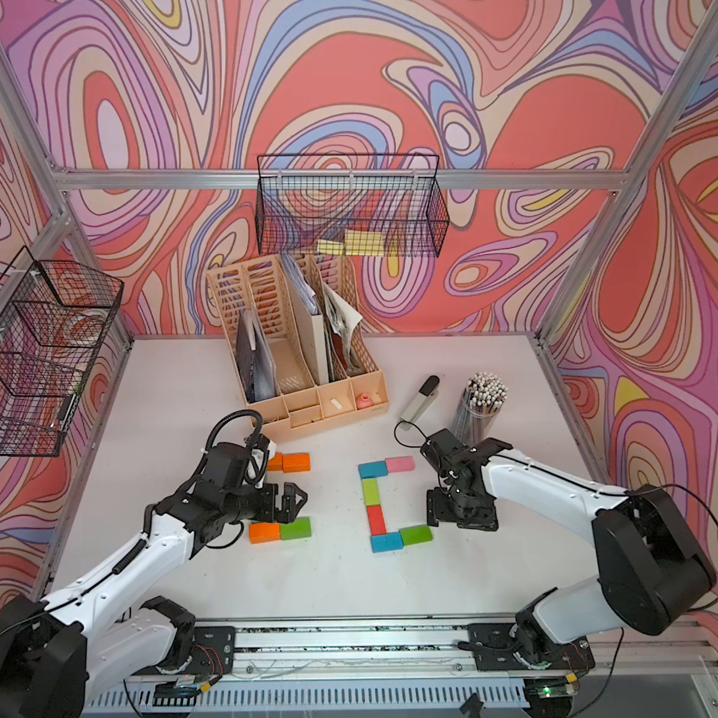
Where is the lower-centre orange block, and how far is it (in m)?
(259, 534), 0.862 m
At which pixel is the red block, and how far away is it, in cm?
(377, 520), 89.2 cm
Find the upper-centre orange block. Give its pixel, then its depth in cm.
(301, 462), 97.1 cm
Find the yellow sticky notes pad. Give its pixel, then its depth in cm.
(346, 246), 86.7 cm
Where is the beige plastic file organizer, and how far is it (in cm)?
(304, 364), 105.1 cm
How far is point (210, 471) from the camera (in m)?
0.655
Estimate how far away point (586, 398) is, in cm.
110.2
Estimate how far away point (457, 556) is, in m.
0.868
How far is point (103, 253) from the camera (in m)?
1.060
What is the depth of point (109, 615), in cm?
45.9
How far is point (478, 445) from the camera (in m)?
0.672
